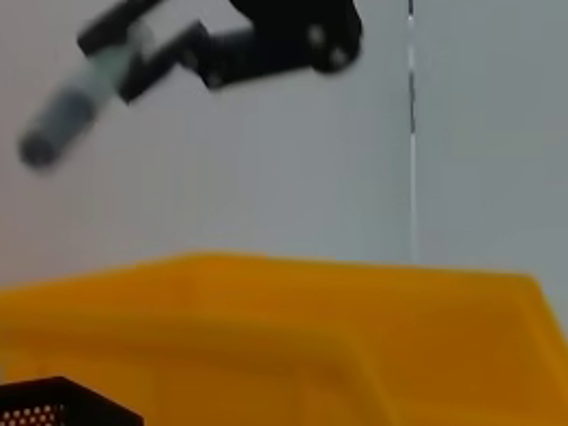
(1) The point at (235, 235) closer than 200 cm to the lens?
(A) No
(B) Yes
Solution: (B) Yes
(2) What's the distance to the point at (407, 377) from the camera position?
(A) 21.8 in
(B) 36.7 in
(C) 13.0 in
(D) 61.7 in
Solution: (A) 21.8 in
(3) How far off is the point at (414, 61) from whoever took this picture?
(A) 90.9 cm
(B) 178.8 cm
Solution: (A) 90.9 cm
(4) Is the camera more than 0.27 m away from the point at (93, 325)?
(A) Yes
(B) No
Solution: (A) Yes
